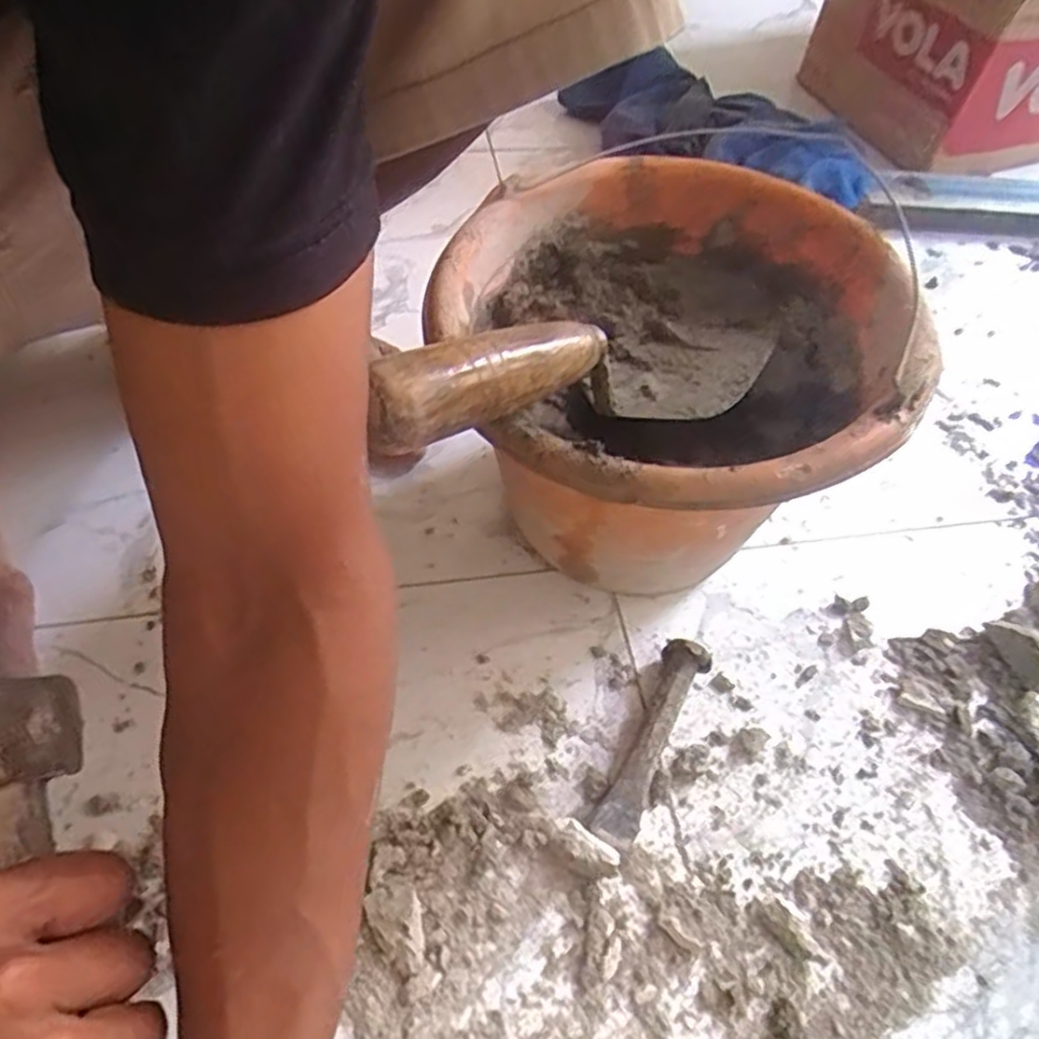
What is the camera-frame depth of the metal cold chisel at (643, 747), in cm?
39.9
